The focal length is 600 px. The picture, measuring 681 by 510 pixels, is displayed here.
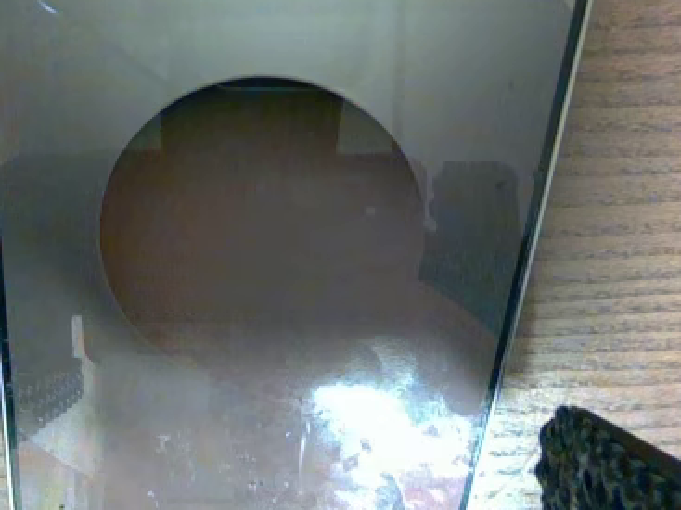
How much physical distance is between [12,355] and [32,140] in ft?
0.119

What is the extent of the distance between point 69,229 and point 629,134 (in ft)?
0.290

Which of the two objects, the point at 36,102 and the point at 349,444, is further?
the point at 349,444

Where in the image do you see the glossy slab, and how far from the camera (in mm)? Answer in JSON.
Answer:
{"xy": [275, 266], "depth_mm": 95}

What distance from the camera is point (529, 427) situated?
0.388 feet

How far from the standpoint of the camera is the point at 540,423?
0.388 ft

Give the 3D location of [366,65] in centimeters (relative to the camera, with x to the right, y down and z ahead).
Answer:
(0.3, -2.7, 8.6)

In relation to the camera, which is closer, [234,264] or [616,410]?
[234,264]

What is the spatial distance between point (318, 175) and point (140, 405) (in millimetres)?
49

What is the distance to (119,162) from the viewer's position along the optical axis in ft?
0.279

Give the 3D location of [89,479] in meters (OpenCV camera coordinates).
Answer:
(-0.044, 0.040, 0.104)

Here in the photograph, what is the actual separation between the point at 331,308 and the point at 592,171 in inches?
1.85

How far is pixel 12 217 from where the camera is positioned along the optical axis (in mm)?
85

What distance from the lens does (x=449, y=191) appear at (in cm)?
9.5

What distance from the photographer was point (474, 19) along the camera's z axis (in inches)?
3.39

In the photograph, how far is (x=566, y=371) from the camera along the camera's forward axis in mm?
115

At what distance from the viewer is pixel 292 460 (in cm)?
10.8
